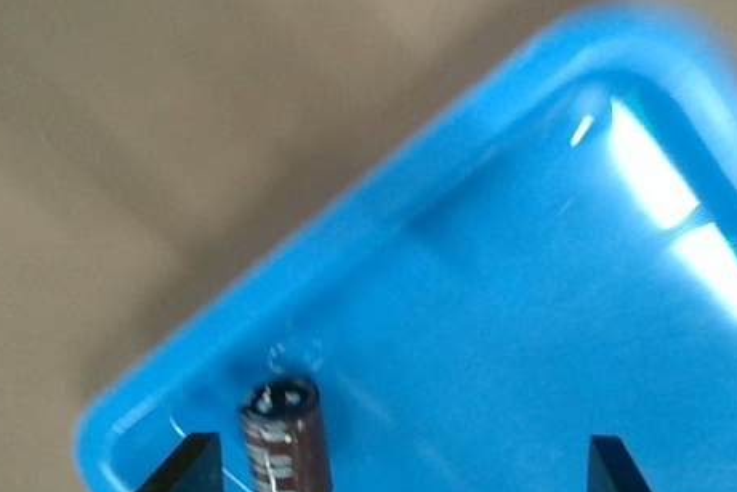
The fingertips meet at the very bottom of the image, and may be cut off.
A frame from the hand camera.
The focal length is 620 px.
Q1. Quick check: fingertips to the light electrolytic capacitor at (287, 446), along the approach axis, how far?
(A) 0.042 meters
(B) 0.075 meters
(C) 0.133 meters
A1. (A) 0.042 meters

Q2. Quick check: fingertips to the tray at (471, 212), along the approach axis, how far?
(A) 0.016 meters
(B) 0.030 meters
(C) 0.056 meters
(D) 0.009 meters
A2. (C) 0.056 meters

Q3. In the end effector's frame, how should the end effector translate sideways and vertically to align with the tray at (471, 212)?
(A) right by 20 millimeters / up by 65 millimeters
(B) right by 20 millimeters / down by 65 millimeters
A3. (A) right by 20 millimeters / up by 65 millimeters

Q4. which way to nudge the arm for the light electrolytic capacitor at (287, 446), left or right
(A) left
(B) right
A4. (A) left

